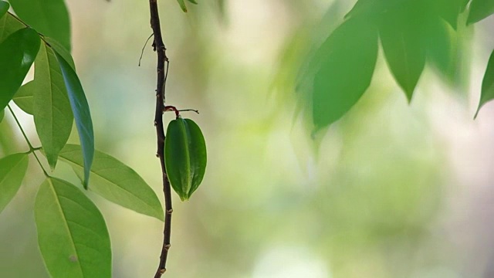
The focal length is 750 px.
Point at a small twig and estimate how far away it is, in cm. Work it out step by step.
Pixel: (28, 141)
Opposite edges: (8, 105), (48, 176)
Size in the image = sqrt((48 - 8)^2 + (176 - 105)^2) = 81 px
Actual size: about 4.8 cm
Distance = focal length * actual size / size in the image = 750 * 4.8 / 81 = 44.4 cm
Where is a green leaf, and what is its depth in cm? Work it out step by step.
Pixel: (79, 114)
Opposite edges: (55, 51), (86, 187)
Size in the image = sqrt((86 - 55)^2 + (187 - 51)^2) = 139 px
Actual size: about 6.7 cm
Distance = focal length * actual size / size in the image = 750 * 6.7 / 139 = 36.2 cm
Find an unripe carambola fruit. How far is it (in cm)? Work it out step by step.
Pixel: (184, 156)
Opposite edges: (183, 119), (186, 199)
Size in the image = sqrt((186 - 183)^2 + (199 - 119)^2) = 80 px
Actual size: about 4.5 cm
Distance = focal length * actual size / size in the image = 750 * 4.5 / 80 = 42.2 cm
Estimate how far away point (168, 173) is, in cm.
41.9
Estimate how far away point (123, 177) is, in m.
0.458
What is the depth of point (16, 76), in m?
0.348
